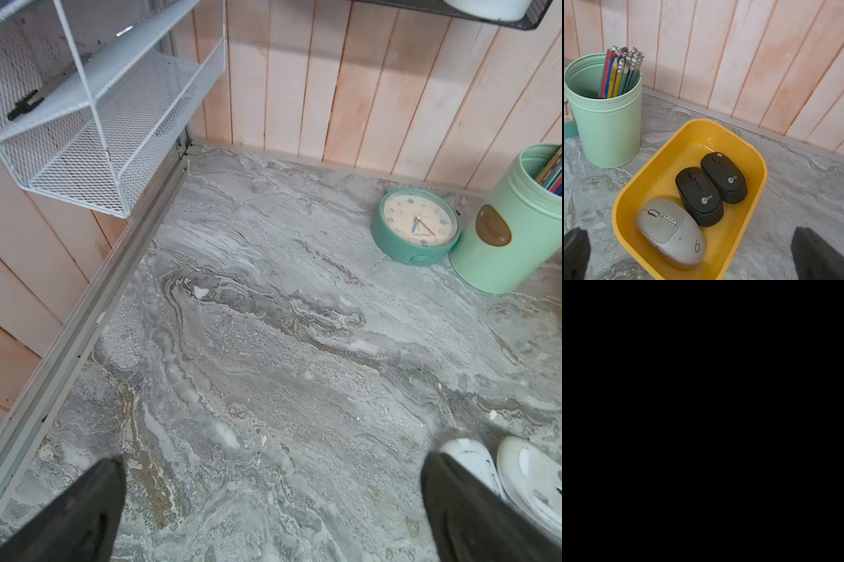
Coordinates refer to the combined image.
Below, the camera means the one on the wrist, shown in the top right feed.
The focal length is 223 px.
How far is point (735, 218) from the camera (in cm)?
36.7
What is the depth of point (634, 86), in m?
0.34
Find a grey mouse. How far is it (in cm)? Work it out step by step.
Location: (669, 232)
Edges: (643, 206), (704, 256)
Size in the image = sqrt((704 - 643)**2 + (256 - 206)**2) = 79 px
True size ~ 10.9 cm
Distance = focal length * true size / size in the image = 223 * 10.9 / 79 = 30.8 cm
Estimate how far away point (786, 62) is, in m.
0.42
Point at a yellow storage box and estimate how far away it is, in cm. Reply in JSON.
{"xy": [690, 137], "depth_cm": 43.5}
